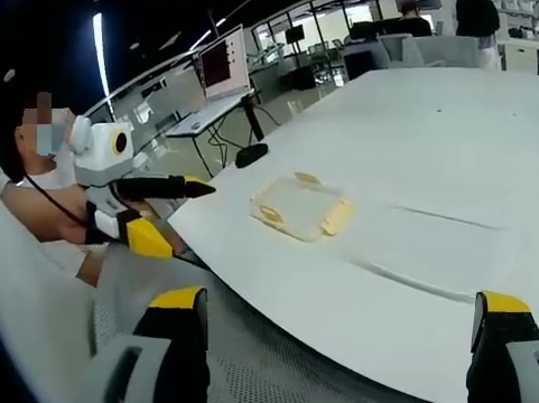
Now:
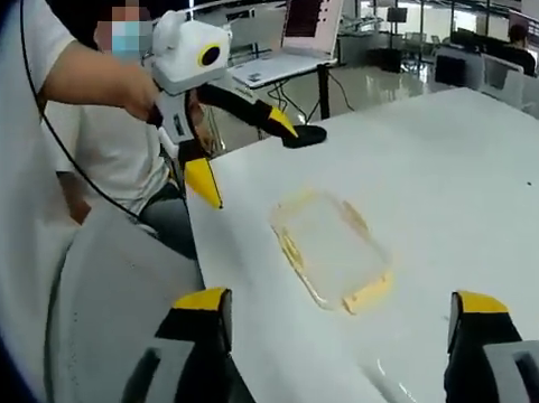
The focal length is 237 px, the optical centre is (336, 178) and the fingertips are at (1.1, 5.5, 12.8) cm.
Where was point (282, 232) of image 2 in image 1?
[261, 209]
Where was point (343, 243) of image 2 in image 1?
[307, 199]
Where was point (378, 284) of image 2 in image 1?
[341, 207]
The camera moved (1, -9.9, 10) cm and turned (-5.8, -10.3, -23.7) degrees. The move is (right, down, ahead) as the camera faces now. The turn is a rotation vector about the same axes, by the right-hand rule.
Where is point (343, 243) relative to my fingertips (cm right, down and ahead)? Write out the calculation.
Same point in image 1: (307, 199)
Lens distortion: small
Without the rotation = (307, 199) rotated by (5.8, 10.3, 23.7) degrees = (348, 171)
Disparity in y = 171 - 243 = -72 px
Pixels from centre = 171 - 178 = -7 px
Depth = (focal length × move down - pixels from centre × move ahead) / disparity = (237 × (-9.9) - (-7) × 10) / (-72) = (-2346.3 - (-70)) / (-72) = -2276.3 / (-72) = 31.6 cm
Right of the camera ≈ 1.0 cm
Down from the camera ≈ 8.9 cm
Offset = (right, down, depth) - fingertips = (1.0, 8.9, 31.6) - (1.1, 5.5, 12.8) = (-0.1, 3.4, 18.8) cm
Is that point where the fingertips would close? no
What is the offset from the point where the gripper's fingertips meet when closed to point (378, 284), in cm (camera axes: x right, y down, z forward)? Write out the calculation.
Same point in image 1: (341, 207)
Lens distortion: too large to triangulate
Depth by eye ≈ 25.6 cm
Right of the camera ≈ 5.0 cm
Down from the camera ≈ 12.4 cm
Offset = (right, down, depth) - fingertips = (5.0, 12.4, 25.6) - (1.1, 5.5, 12.8) = (3.9, 6.9, 12.8) cm
Is that point where the fingertips would close? no
